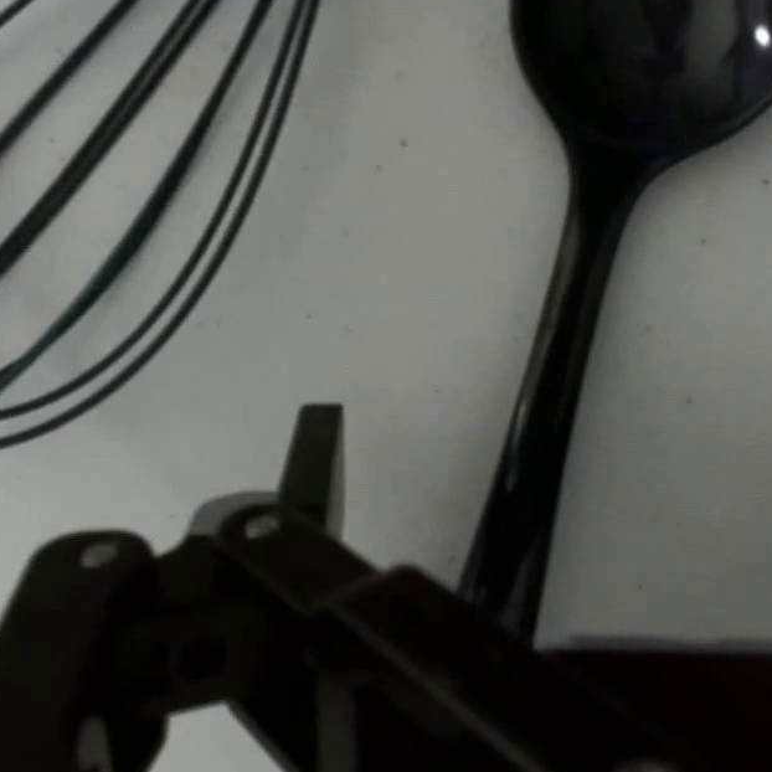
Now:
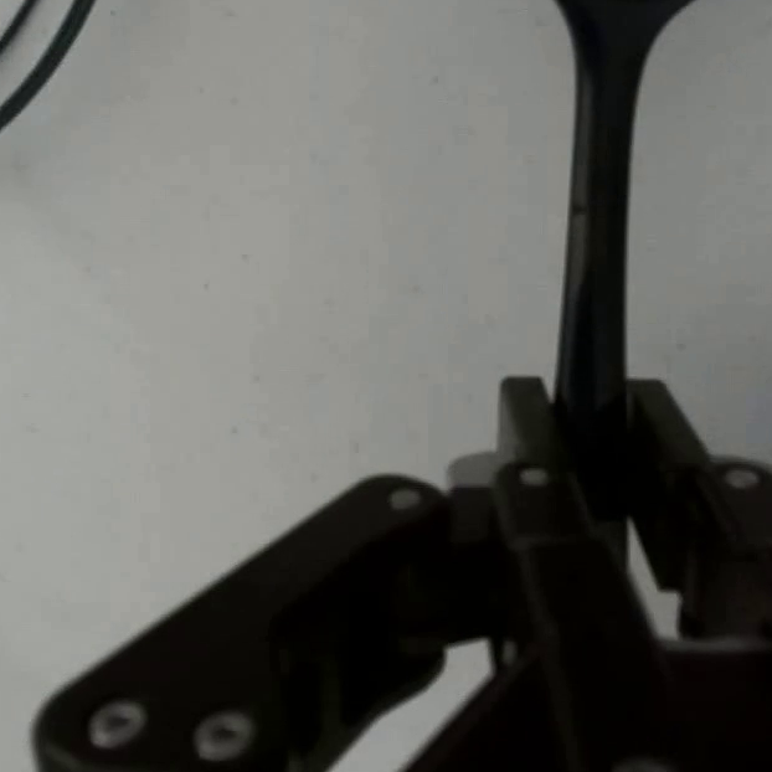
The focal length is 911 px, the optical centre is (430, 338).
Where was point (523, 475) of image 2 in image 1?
on the gripper
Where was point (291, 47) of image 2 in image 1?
[434, 284]
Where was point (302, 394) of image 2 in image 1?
hidden
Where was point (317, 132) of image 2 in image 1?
[462, 376]
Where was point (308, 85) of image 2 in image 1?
[453, 324]
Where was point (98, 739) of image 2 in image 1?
on the gripper
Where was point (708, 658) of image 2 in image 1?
on the gripper
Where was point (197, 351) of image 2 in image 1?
hidden
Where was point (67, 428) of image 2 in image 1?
hidden
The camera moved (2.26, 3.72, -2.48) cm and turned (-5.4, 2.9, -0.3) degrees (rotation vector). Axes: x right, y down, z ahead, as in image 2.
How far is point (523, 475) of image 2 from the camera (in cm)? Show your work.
Match in image 1: it moves with the camera, so can't triangulate
Depth ≈ 12.7 cm
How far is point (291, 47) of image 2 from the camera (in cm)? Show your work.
Match in image 1: (434, 284)
Lens distortion: small
Corrected for the turn = (434, 284) rotated by (5.4, -2.9, 0.3) degrees = (388, 197)
Disparity in y = 197 − 47 = 150 px
Pixels from centre = 197 − 338 = -141 px
Depth = (focal length × move down − pixels from centre × move ahead) / disparity = (911 × 3.72 − (-141) × (-2.48)) / 150 = (3388.92 − 349.68) / 150 = 3039.24 / 150 = 20.3 cm
